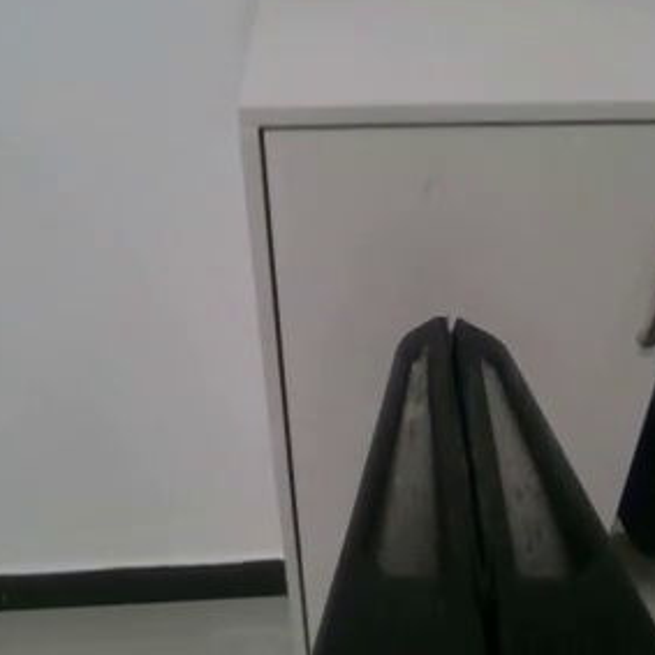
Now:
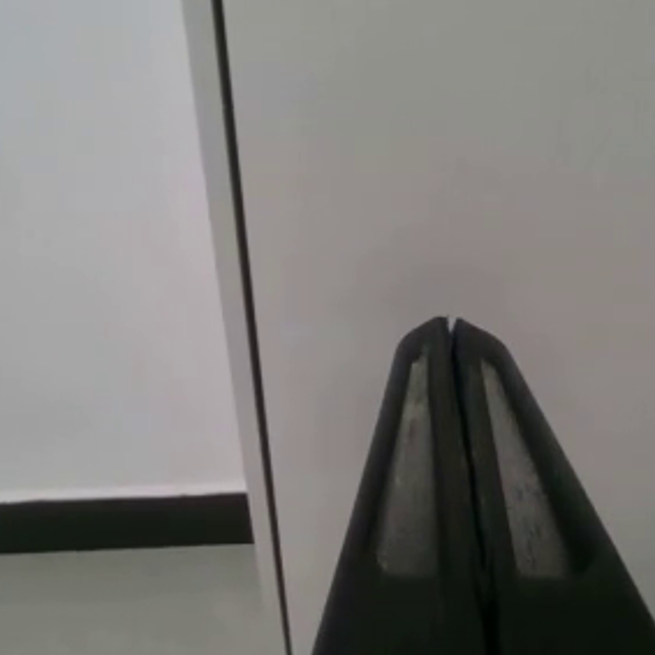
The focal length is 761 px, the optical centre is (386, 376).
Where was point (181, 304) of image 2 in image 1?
[230, 435]
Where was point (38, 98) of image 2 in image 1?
[138, 313]
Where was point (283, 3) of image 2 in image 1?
[329, 403]
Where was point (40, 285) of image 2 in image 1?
[129, 425]
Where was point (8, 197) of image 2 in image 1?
[111, 372]
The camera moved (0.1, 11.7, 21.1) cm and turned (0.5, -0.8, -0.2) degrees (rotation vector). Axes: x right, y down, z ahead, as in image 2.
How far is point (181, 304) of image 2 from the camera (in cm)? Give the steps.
Same point in image 1: (230, 435)
Lens distortion: small
Corrected for the turn = (230, 435) rotated by (-0.5, 0.8, 0.2) degrees = (241, 441)
Shift in y = 441 - 304 = 137 px
Pixels from centre = 441 - 376 = 65 px
Depth = (focal length * move down - pixels from centre * move ahead) / shift = (761 * 11.7 - 65 * 21.1) / 137 = (8903.7 - 1371.5) / 137 = 7532.2 / 137 = 55.0 cm
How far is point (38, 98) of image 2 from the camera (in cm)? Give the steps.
Same point in image 1: (138, 313)
Lens distortion: small
Corrected for the turn = (138, 313) rotated by (-0.5, 0.8, 0.2) degrees = (150, 319)
Shift in y = 319 - 98 = 221 px
Pixels from centre = 319 - 376 = -57 px
Depth = (focal length * move down - pixels from centre * move ahead) / shift = (761 * 11.7 - (-57) * 21.1) / 221 = (8903.7 - (-1202.7)) / 221 = 10106.4 / 221 = 45.7 cm
